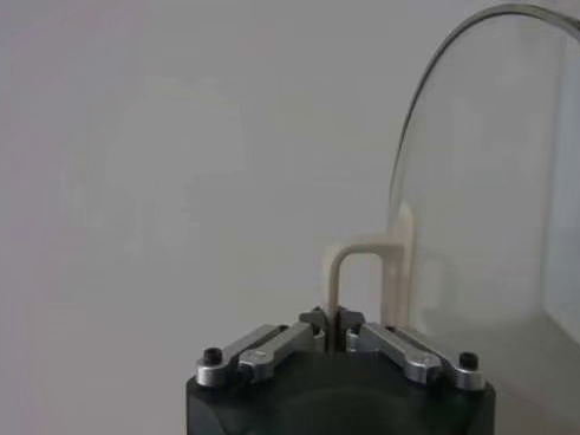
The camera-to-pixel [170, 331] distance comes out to 28.8 inches.
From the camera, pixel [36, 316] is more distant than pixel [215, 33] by 6.9 inches.
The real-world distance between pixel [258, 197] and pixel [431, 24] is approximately 14.2 inches.
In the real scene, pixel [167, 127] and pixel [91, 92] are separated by 4.9 inches, point to point.
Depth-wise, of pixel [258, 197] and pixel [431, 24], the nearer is pixel [431, 24].
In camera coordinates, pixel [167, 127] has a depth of 24.6 inches.
